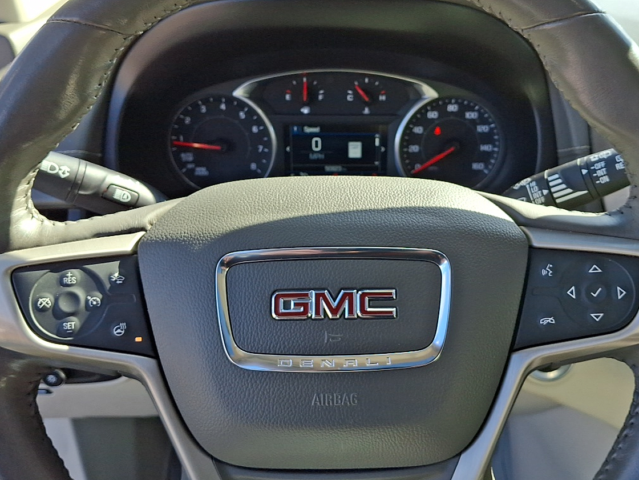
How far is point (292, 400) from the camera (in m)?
0.321
